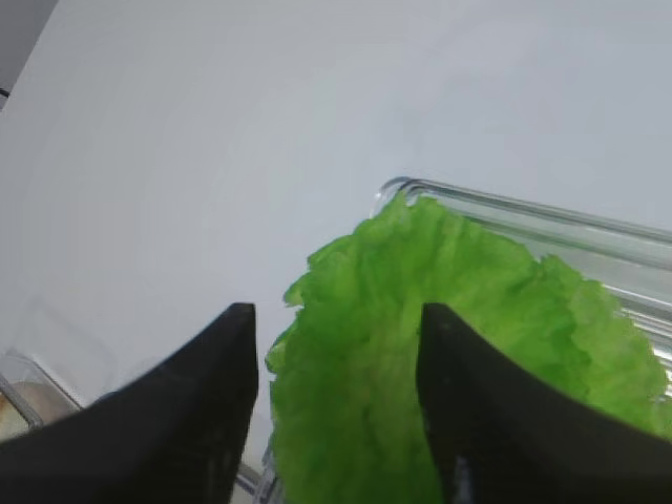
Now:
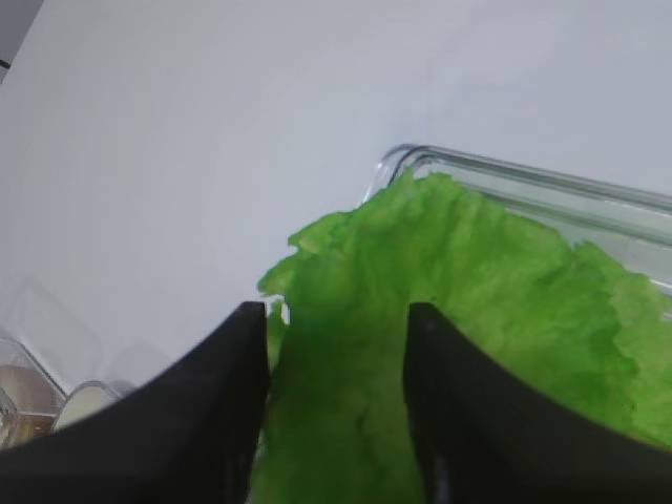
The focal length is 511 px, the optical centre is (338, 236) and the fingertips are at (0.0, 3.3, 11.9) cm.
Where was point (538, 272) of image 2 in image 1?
[509, 281]
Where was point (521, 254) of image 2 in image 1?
[496, 266]
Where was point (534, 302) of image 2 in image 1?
[507, 307]
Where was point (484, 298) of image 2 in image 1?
[465, 303]
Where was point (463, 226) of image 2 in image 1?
[449, 242]
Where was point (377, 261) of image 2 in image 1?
[377, 270]
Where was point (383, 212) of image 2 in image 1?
[381, 227]
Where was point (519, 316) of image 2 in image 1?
[494, 318]
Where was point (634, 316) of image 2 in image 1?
[590, 315]
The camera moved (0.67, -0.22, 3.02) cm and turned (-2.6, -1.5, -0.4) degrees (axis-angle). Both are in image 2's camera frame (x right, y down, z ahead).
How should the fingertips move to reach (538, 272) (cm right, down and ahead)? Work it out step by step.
Match in image 1: (509, 281)
Lens distortion: small
Corrected for the turn = (509, 281) rotated by (2.6, 1.5, 0.4) degrees = (523, 259)
Parallax in x = 523 - 538 = -15 px
Pixels from centre = 523 - 338 = 185 px
Depth = (focal length * move right - pixels from centre * move ahead) / parallax = (511 * 0.67 - 185 * 3.02) / (-15) = (342.37 - 558.7) / (-15) = -216.33 / (-15) = 14.4 cm
Right of the camera = (x - centre x) * depth / focal length = (538 - 338) * 14.4 / 511 = 5.6 cm
Down from the camera = (y - centre y) * depth / focal length = (272 - 236) * 14.4 / 511 = 1.0 cm
Offset = (right, down, depth) - fingertips = (5.6, 1.0, 14.4) - (0.0, 3.3, 11.9) = (5.6, -2.3, 2.5) cm
Between the fingers? no
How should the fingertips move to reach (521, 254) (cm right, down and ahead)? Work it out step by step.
Match in image 1: (496, 266)
Lens distortion: small
Corrected for the turn = (496, 266) rotated by (2.6, 1.5, 0.4) degrees = (510, 244)
Parallax in x = 510 - 521 = -11 px
Pixels from centre = 510 - 338 = 172 px
Depth = (focal length * move right - pixels from centre * move ahead) / parallax = (511 * 0.67 - 172 * 3.02) / (-11) = (342.37 - 519.44) / (-11) = -177.07 / (-11) = 16.1 cm
Right of the camera = (x - centre x) * depth / focal length = (521 - 338) * 16.1 / 511 = 5.8 cm
Down from the camera = (y - centre y) * depth / focal length = (254 - 236) * 16.1 / 511 = 0.6 cm
Offset = (right, down, depth) - fingertips = (5.8, 0.6, 16.1) - (0.0, 3.3, 11.9) = (5.8, -2.7, 4.2) cm
Between the fingers? no
